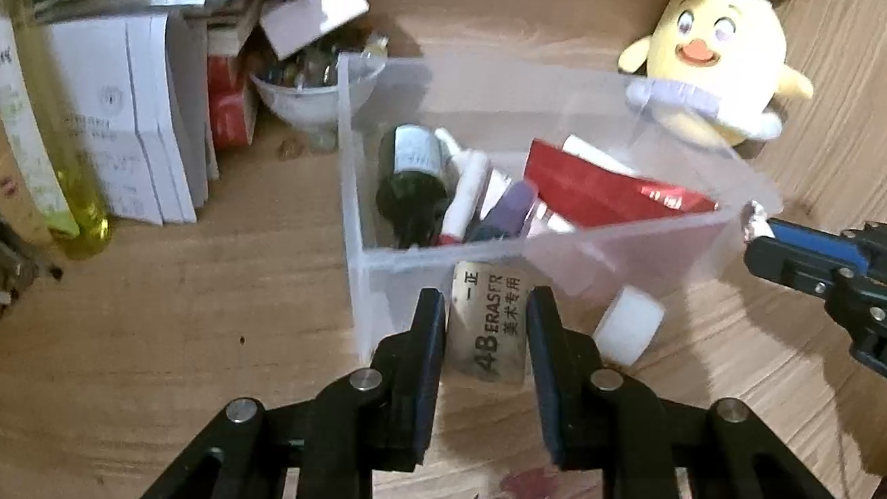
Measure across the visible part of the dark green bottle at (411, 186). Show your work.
True size ≈ 3.7 cm
Endpoints: (378, 186), (446, 186)
Size in the image = 446 − 378 = 68 px
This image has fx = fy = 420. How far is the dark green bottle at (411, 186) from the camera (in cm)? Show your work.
Depth = focal length × true size ÷ size in the image = 420 × 3.7 ÷ 68 = 22.9 cm
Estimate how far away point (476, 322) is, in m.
0.118
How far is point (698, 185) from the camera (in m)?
0.294
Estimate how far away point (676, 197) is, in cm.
23.6
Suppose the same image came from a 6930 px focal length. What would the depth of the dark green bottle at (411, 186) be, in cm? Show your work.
Depth = focal length × true size ÷ size in the image = 6930 × 3.7 ÷ 68 = 377.1 cm
